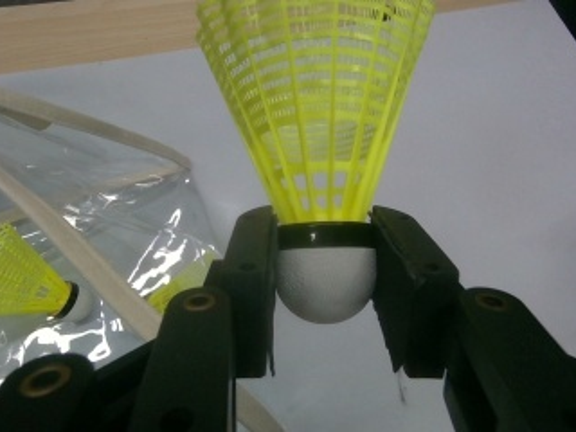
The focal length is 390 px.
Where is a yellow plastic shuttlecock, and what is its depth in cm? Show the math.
Pixel: (8, 283)
Endpoints: (16, 231), (16, 314)
Apparent span = 314 - 231 = 83 px
Actual span ~ 5.5 cm
Distance from the camera = focal length * actual span / apparent span = 390 * 5.5 / 83 = 25.8 cm
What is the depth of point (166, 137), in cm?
36.3
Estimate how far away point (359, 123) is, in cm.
9.2
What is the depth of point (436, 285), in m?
0.073
